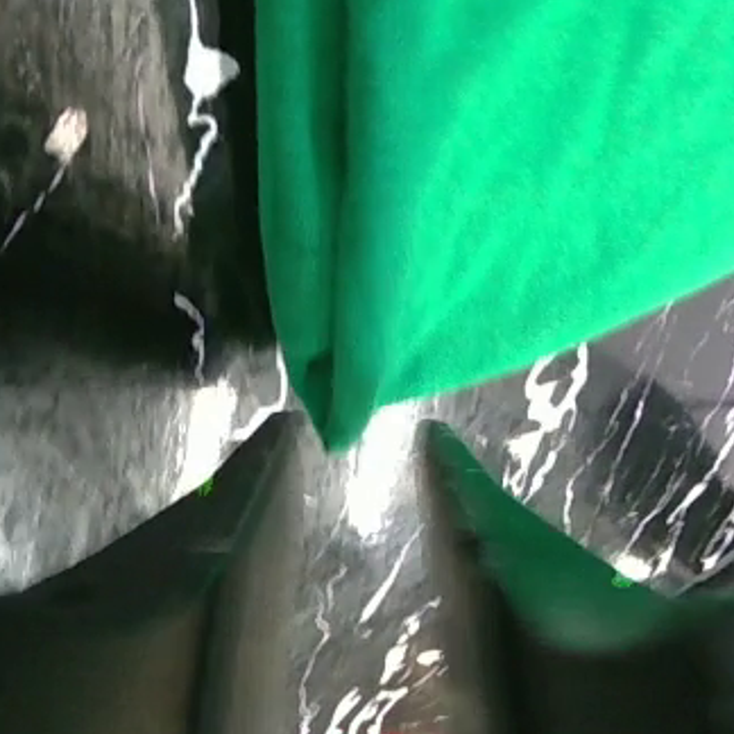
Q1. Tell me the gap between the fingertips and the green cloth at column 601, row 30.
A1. approximately 0.074m

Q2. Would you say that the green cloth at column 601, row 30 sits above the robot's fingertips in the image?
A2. yes

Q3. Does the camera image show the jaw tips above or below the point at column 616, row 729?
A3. above

